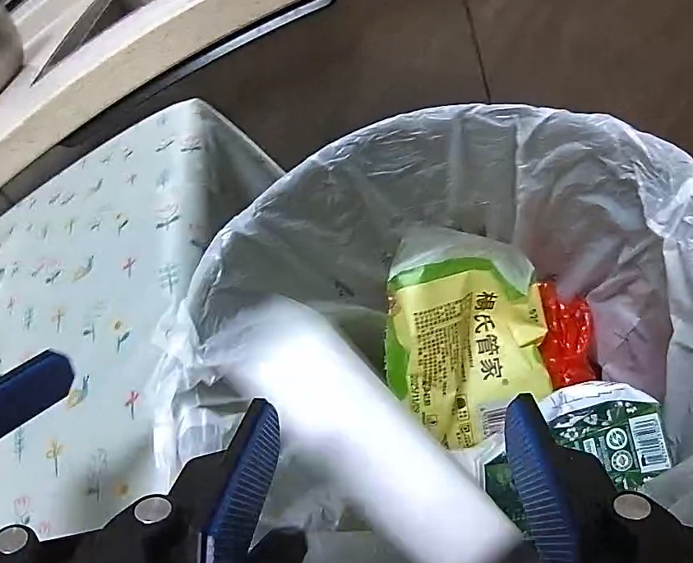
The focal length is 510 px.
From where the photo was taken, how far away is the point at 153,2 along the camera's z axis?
0.437 m

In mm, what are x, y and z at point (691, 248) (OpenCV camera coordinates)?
(142, -14, 176)

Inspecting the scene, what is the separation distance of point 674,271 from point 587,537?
0.162m

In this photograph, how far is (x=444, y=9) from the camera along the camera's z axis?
1.389 ft

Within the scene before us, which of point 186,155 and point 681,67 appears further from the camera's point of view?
point 681,67

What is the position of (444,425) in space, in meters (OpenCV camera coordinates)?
(0.051, 0.077, 0.261)

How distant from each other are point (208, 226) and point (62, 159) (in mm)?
253

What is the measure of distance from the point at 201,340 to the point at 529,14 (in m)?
0.443

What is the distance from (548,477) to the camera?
8.6 centimetres

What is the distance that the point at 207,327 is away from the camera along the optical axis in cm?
22.0

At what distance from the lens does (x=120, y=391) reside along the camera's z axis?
0.228m

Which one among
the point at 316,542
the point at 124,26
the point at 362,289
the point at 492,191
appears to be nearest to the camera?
the point at 316,542

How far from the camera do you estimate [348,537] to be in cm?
19.2

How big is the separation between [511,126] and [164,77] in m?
0.315

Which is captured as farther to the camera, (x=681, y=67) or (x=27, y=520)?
(x=681, y=67)

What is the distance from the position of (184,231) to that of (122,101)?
213 millimetres

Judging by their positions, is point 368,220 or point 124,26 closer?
point 368,220

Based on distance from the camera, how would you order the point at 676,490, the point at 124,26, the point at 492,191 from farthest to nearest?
the point at 124,26, the point at 492,191, the point at 676,490

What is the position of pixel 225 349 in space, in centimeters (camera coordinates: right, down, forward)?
(-5.3, 3.0, 21.7)

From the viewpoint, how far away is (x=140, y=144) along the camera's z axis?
1.266ft

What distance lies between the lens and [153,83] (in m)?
0.407

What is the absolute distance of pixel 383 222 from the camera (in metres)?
0.297

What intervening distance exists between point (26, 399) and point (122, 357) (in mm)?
104
